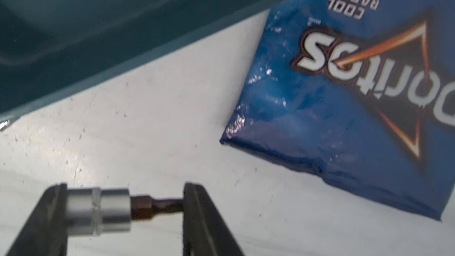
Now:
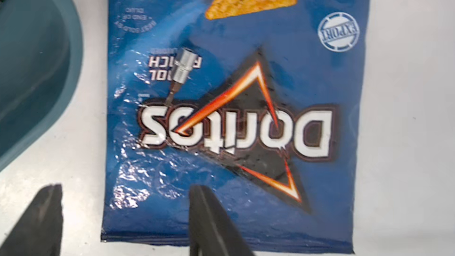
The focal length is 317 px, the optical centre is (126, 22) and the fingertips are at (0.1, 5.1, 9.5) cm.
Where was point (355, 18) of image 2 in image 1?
out of view
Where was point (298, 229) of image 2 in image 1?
[403, 185]
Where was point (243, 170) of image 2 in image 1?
[381, 117]
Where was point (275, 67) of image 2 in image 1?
[438, 31]
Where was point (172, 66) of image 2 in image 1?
[352, 0]
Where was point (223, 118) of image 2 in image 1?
[382, 63]
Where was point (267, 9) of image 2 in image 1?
out of view
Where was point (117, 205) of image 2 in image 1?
[249, 116]
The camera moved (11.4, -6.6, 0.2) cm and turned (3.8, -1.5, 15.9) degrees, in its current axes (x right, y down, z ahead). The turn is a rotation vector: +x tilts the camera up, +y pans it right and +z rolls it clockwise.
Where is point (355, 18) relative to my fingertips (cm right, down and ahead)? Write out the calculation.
Match in image 1: out of view, so can't triangulate
Estimated depth ≈ 20.4 cm
Right of the camera = (x − centre x) × depth ÷ focal length = (355 − 126) × 20.4 ÷ 317 = 14.7 cm
Down from the camera = (y − centre y) × depth ÷ focal length = (18 − 22) × 20.4 ÷ 317 = -0.3 cm
From the fingertips = (right, down, depth) − fingertips = (14.7, -0.3, 20.4) − (0.1, 5.1, 9.5) = (14.6, -5.4, 10.9) cm
Between the fingers? no
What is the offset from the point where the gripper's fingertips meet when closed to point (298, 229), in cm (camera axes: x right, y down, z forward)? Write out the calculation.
Match in image 1: (403, 185)
Lens distortion: small
Corrected for the turn = (403, 185) rotated by (-3.8, 1.5, -15.9) degrees = (466, 127)
Parallax in x = 466 − 298 = 168 px
Pixels from centre = 466 − 126 = 340 px
Depth = (focal length × move right − pixels from centre × move ahead) ÷ parallax = (317 × 11.4 − 340 × 0.2) ÷ 168 = (3613.8 − 68) ÷ 168 = 3545.8 ÷ 168 = 21.1 cm
Right of the camera ≈ 11.5 cm
Down from the camera ≈ 12.9 cm
From the fingertips = (right, down, depth) − fingertips = (11.5, 12.9, 21.1) − (0.1, 5.1, 9.5) = (11.4, 7.8, 11.6) cm
Between the fingers? no
